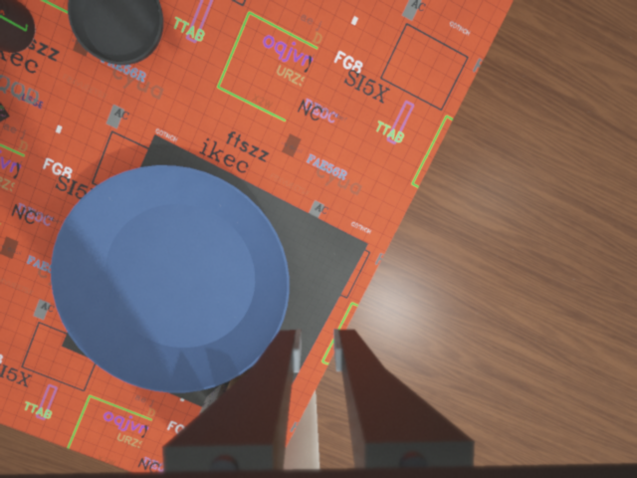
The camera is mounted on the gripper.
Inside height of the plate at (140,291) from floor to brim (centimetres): 3
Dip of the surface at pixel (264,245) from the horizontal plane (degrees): 35
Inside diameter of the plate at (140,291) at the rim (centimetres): 25
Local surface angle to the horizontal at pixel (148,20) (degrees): 0
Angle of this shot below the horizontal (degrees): 81
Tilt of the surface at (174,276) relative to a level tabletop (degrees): 0
